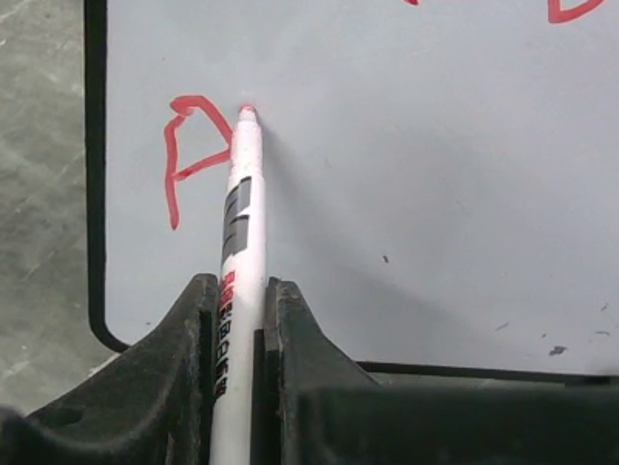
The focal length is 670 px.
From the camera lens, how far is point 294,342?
106mm

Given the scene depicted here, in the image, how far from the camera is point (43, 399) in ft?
0.871

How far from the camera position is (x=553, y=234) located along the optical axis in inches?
9.28

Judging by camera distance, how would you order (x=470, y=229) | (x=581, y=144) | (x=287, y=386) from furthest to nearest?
(x=470, y=229), (x=581, y=144), (x=287, y=386)

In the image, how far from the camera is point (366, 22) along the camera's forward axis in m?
0.179

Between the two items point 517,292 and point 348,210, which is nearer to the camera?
point 348,210

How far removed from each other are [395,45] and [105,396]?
0.435ft

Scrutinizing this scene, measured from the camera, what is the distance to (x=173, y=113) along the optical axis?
19.3 centimetres

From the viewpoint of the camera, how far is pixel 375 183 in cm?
21.6

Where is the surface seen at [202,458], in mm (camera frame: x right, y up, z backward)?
(-17, -35, -105)

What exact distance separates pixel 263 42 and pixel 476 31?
5.8 cm

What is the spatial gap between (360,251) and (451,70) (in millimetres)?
72

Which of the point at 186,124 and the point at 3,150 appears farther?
the point at 3,150

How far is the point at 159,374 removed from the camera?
0.304 ft

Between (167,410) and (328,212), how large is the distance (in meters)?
0.147

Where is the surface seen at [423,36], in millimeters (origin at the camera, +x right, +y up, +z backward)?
(31, 54, -183)

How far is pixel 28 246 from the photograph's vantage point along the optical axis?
275 millimetres

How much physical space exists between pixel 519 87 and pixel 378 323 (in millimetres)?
105

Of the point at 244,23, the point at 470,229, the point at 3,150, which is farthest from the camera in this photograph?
the point at 3,150

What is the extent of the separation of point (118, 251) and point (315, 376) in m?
0.150

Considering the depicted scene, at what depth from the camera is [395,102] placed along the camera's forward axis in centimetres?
19.7

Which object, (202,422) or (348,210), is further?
(348,210)

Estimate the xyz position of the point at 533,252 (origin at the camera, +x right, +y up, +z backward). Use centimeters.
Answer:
(7.9, -0.7, -24.1)
